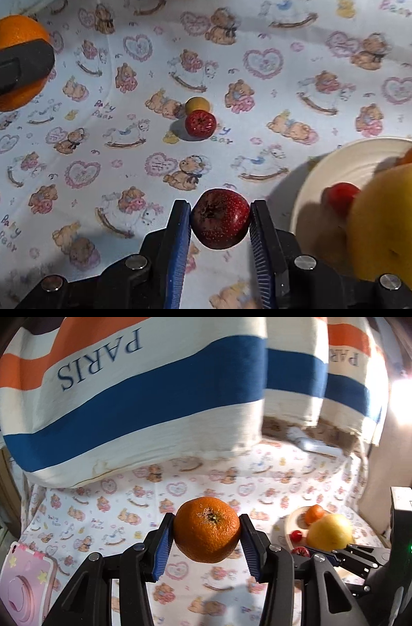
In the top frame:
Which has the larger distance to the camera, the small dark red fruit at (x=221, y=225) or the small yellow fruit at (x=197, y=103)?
The small yellow fruit.
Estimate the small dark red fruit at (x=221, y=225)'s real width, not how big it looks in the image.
2.3 cm.
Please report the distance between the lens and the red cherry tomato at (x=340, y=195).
18.4 cm.
